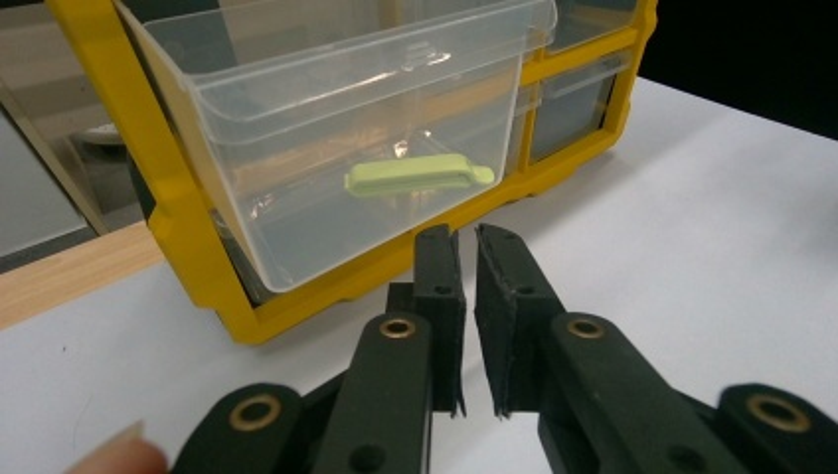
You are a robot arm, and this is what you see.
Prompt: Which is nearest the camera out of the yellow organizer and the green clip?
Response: green clip

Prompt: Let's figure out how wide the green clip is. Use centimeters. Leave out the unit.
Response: 1.2

